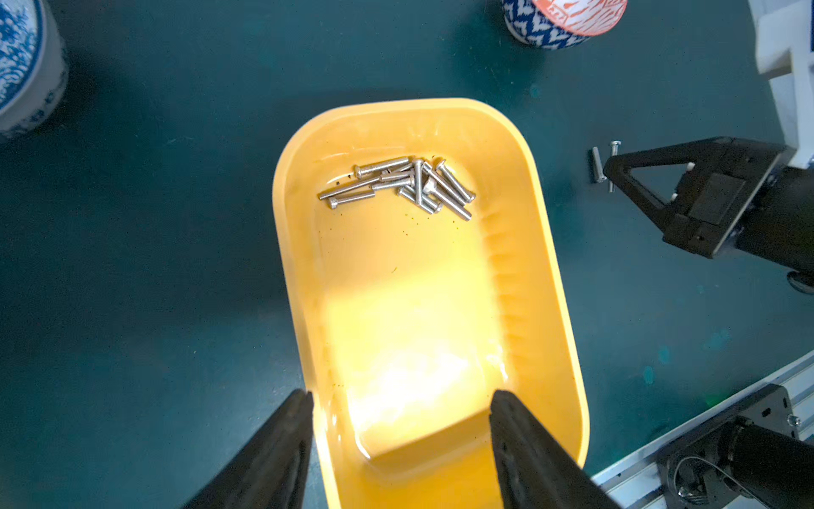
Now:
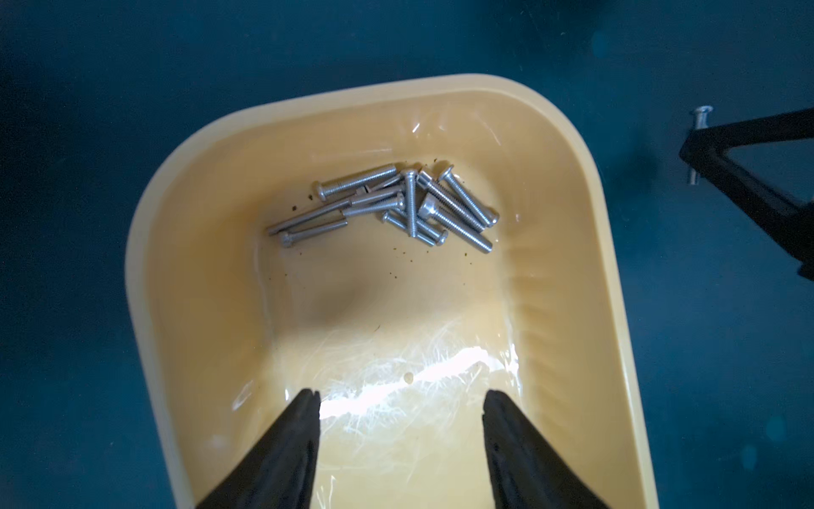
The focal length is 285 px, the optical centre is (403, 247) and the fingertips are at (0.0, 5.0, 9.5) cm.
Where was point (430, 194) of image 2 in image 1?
[430, 177]
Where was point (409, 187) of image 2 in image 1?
[417, 171]
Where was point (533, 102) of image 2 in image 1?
[499, 117]
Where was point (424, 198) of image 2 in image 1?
[426, 180]
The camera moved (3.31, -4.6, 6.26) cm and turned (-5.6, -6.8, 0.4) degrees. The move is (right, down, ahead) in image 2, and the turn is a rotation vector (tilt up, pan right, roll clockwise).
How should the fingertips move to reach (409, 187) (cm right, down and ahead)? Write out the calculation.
In image 1: (417, 171)
Lens distortion: small, but non-square pixels can throw off triangulation
Depth by eye: about 14.9 cm
Right of the camera: about 0.3 cm
Down from the camera: about -2.9 cm
From the fingertips = (right, down, depth) - fingertips = (0.3, -2.9, 14.9) - (0.0, 5.0, 9.5) = (0.3, -7.9, 5.4) cm
Between the fingers? no
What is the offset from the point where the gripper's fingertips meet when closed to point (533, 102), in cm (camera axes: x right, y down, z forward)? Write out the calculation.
In image 1: (499, 117)
Lens distortion: small, but non-square pixels can throw off triangulation
Depth by eye: about 10.0 cm
Right of the camera: about 4.6 cm
Down from the camera: about -4.8 cm
From the fingertips = (right, down, depth) - fingertips = (4.6, -4.8, 10.0) - (0.0, 5.0, 9.5) = (4.6, -9.8, 0.5) cm
Between the fingers? no
